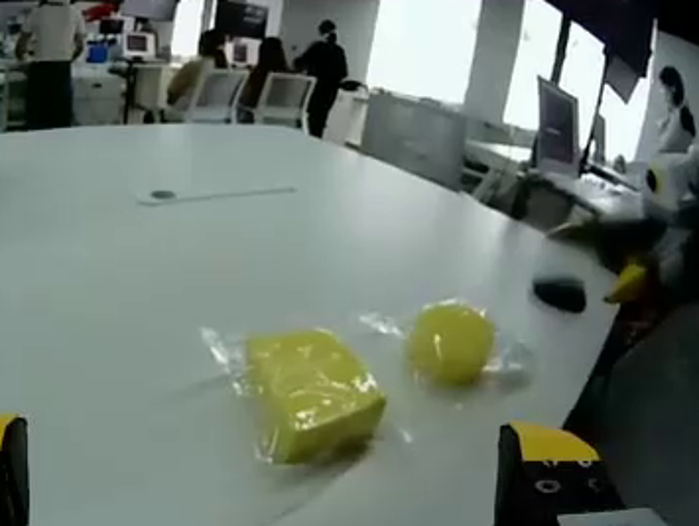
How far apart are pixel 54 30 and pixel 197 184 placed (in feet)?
7.370

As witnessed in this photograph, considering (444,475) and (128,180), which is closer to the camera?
(444,475)

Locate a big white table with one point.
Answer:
[6,288]

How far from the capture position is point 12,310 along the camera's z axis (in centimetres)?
27.5

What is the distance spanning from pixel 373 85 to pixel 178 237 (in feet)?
18.398

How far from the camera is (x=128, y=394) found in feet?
0.823

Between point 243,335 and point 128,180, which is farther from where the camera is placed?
point 128,180

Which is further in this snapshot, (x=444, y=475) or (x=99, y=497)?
(x=444, y=475)

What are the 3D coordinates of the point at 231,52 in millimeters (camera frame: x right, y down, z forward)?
(-1029, -1946, 3380)

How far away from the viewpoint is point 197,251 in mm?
458

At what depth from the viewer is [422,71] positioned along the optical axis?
5000 millimetres

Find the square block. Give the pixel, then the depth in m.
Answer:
[312,391], 0.255 m

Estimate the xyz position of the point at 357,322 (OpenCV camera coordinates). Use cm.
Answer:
(0.9, 5.8, 41.1)

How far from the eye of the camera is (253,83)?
2.931m

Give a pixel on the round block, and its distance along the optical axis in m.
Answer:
(451, 339), 0.349 m

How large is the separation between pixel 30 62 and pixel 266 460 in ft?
9.185

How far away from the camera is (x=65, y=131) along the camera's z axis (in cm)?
82.3

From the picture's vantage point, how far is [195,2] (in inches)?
217.32

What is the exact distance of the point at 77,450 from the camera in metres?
0.197

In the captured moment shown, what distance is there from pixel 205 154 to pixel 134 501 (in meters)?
0.787
